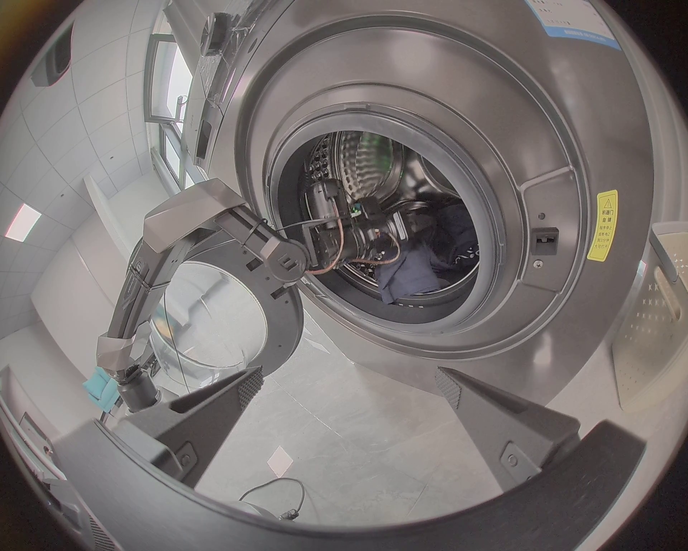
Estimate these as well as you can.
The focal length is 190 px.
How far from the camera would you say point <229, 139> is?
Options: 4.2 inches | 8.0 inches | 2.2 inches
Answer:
8.0 inches
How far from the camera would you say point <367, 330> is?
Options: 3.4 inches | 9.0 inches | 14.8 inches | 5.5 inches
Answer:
14.8 inches
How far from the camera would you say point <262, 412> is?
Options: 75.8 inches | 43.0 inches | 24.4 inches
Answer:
24.4 inches
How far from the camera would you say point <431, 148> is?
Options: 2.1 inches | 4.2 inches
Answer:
4.2 inches
